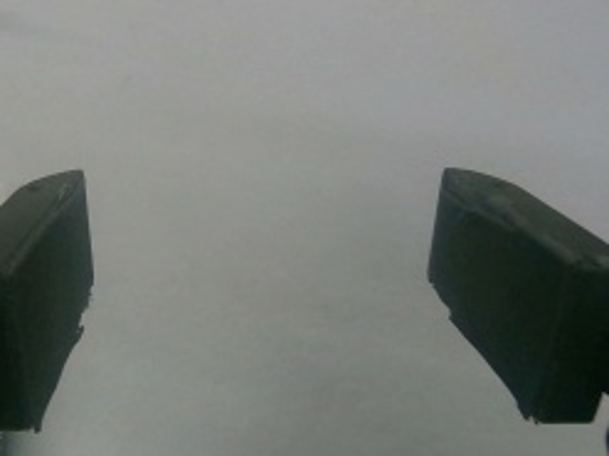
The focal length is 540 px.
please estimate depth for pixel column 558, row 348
78 mm

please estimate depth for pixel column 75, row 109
190 mm

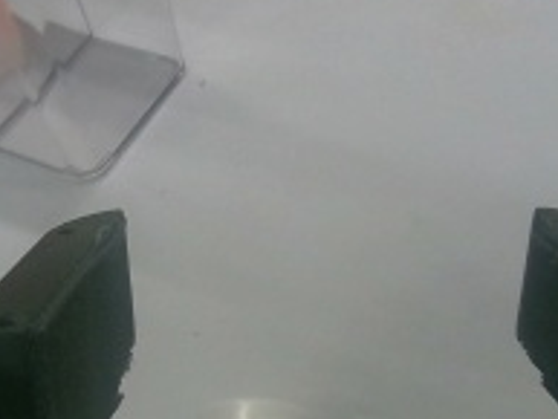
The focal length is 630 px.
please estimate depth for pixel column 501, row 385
144 mm

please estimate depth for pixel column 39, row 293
76 mm

